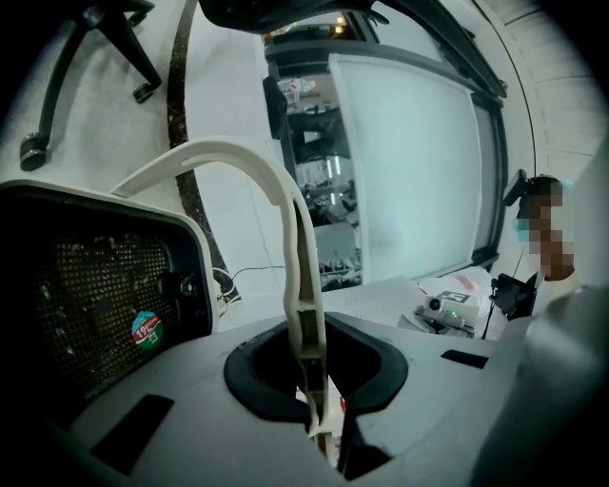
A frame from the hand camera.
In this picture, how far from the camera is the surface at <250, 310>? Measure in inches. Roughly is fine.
22 in
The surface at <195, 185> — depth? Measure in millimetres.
421 mm
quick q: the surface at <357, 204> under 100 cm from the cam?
yes
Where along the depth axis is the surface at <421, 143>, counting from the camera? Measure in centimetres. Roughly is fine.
67 cm
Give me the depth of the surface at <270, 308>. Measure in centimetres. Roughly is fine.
55 cm
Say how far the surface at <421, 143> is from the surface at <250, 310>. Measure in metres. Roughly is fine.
1.36 m
